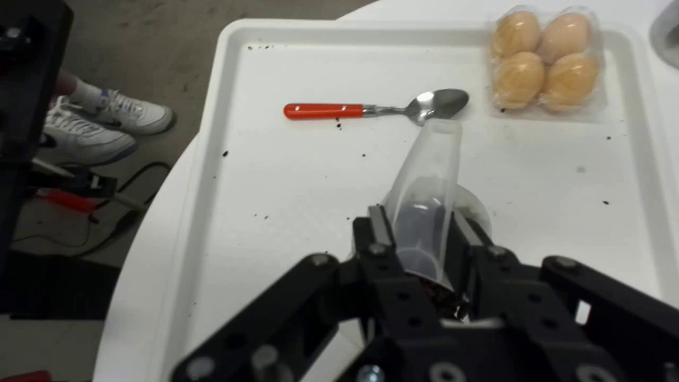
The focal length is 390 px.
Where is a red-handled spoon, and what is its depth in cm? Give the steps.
Location: (329, 111)
Opposite edges: (296, 120), (466, 104)
Size in the image = sqrt((466 - 296)**2 + (120 - 104)**2) = 171 px
Physical size ~ 18.0 cm
Depth = focal length * physical size / size in the image = 390 * 18.0 / 171 = 41.1 cm
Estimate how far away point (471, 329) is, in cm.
9.6
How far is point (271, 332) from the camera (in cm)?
8.9
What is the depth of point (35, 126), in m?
0.37
